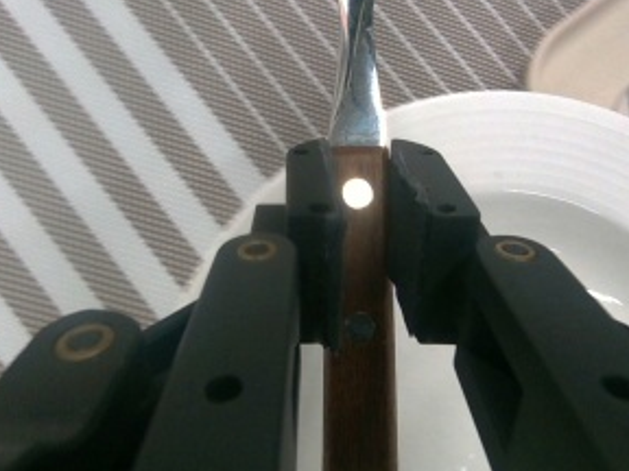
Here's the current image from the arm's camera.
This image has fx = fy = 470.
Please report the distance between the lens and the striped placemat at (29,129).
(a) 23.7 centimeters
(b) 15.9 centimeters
b
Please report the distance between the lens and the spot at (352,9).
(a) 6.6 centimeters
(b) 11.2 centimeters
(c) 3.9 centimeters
b
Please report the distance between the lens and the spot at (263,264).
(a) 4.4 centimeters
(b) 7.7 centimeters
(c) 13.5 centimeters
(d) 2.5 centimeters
b
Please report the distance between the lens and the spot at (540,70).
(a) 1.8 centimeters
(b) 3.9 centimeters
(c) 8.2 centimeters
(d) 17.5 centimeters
d
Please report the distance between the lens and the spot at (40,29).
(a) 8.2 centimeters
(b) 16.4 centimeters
b
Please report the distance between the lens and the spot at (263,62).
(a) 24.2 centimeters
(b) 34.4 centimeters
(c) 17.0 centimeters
c
